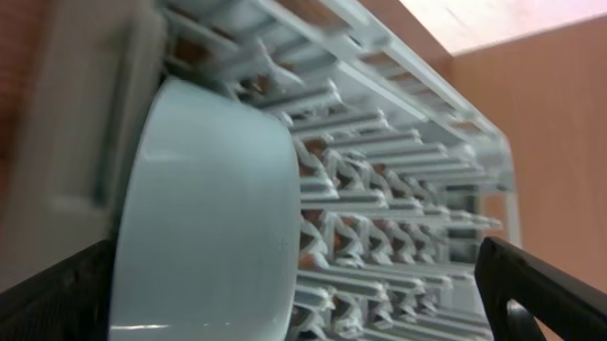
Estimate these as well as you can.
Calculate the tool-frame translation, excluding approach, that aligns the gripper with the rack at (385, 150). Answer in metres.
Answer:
0.090 m right, 0.087 m down.
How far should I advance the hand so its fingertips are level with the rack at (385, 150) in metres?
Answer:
~0.245 m.
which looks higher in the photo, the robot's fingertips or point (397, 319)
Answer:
The robot's fingertips.
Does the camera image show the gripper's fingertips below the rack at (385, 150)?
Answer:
Yes.
